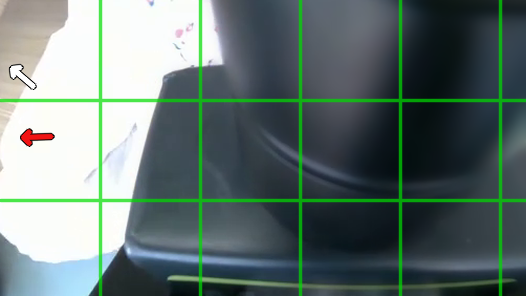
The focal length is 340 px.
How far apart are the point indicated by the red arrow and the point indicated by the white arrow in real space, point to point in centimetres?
approximately 26.8 centimeters
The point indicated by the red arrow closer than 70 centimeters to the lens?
yes
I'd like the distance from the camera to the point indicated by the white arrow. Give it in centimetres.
approximately 59.2 centimeters
